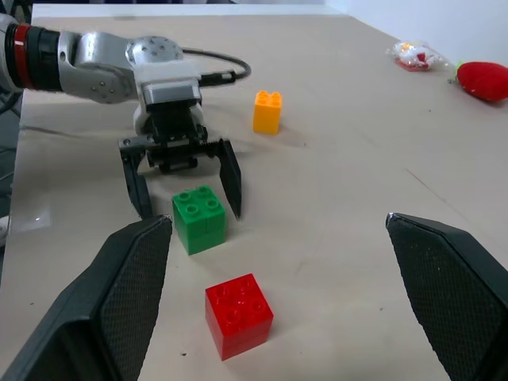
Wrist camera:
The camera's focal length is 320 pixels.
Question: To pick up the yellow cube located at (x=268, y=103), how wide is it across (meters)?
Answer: 0.029 meters.

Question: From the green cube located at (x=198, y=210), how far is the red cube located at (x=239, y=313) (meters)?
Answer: 0.077 meters.

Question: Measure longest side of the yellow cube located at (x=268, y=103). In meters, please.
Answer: 0.044 meters.

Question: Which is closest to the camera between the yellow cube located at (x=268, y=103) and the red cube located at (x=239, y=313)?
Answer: The red cube.

